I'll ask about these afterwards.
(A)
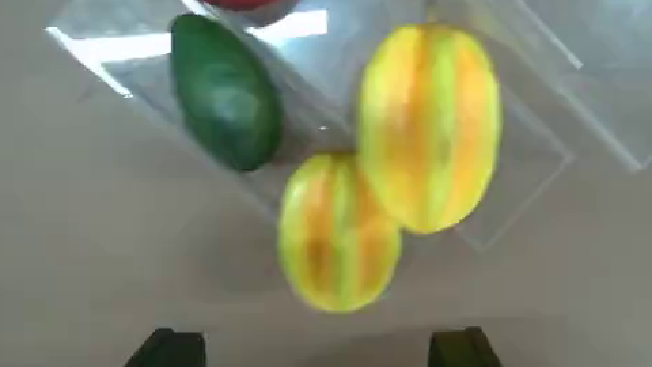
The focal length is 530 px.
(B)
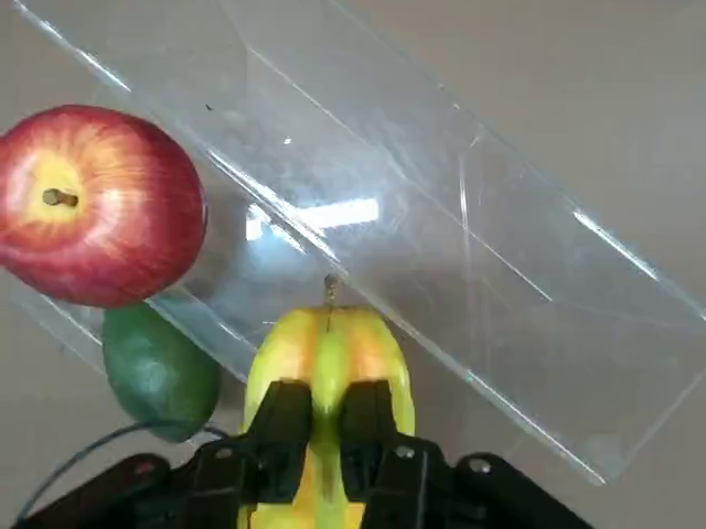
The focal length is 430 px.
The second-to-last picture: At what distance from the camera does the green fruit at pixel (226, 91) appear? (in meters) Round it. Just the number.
0.29
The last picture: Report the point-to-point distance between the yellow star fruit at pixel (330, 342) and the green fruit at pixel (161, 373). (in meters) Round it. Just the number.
0.13
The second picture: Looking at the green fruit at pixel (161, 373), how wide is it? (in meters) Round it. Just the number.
0.05
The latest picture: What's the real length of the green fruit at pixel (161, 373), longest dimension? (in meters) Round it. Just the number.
0.08
